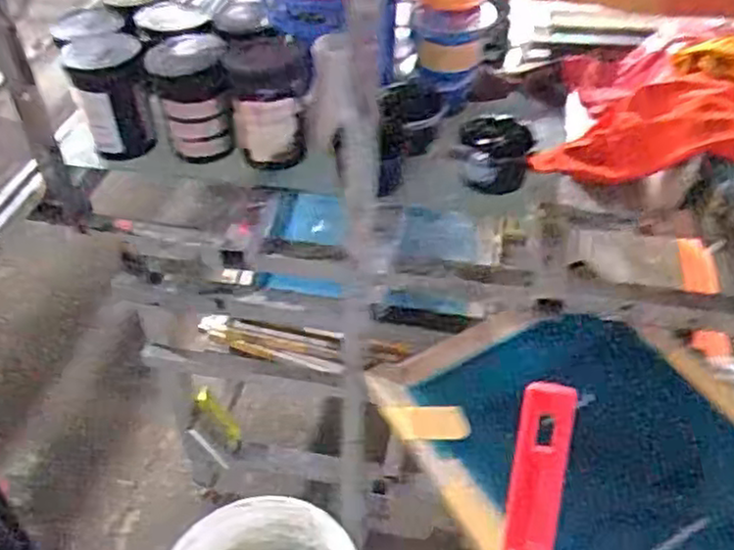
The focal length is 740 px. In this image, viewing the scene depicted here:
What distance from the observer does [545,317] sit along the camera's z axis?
1.023 meters

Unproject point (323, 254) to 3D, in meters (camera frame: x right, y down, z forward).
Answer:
(-0.062, -0.029, 1.070)

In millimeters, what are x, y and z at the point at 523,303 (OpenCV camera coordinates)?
(217, 40, 1028)

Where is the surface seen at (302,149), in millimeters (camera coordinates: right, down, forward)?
(-91, -178, 1051)

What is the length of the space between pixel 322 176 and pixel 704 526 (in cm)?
65.5

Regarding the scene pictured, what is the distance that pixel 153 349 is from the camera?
51.56 inches

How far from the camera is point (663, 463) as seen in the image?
3.057 feet

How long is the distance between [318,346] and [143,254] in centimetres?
46.0

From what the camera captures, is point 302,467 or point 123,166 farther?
point 302,467

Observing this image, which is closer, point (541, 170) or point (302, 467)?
point (541, 170)

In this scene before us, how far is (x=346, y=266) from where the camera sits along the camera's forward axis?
1046mm

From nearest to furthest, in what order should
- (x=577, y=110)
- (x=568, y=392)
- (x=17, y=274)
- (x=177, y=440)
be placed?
(x=568, y=392)
(x=577, y=110)
(x=177, y=440)
(x=17, y=274)

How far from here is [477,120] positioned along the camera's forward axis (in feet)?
3.538

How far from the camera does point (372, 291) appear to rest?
3.465 feet

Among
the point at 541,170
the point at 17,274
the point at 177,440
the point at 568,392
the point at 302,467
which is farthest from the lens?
the point at 17,274

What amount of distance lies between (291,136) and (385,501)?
0.752 m

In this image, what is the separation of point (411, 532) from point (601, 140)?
820 mm

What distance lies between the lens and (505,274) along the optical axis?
1035 mm

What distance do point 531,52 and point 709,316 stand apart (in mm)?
591

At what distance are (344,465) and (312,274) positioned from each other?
0.556m

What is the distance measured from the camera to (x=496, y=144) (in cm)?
103.8

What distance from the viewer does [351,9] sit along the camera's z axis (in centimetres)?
101.5
